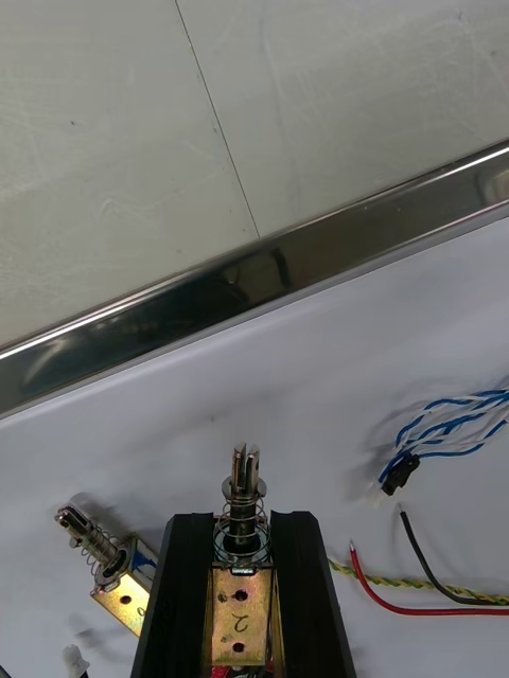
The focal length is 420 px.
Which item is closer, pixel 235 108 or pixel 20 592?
pixel 235 108

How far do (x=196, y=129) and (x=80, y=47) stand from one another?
0.03m

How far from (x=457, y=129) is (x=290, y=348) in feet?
0.24

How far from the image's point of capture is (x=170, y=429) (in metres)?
0.12

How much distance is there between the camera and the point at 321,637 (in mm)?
69

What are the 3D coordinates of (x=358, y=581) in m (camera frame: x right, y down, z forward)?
(0.042, 0.092, 0.150)

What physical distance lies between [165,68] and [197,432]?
95 mm

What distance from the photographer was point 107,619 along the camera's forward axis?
138mm

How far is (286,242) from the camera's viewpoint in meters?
0.08

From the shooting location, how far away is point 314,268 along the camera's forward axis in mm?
85

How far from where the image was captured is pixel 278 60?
98 mm

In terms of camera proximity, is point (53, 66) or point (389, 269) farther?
point (389, 269)

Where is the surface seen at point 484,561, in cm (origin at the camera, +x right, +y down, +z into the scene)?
(9.1, 8.8, 15.6)

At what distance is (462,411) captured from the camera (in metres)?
0.13

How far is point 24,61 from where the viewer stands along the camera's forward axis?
3.60 inches

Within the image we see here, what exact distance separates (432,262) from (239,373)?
2.47 inches

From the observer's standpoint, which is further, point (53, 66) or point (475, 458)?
point (475, 458)

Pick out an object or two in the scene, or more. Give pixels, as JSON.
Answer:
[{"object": "black cable", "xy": [417, 547]}]
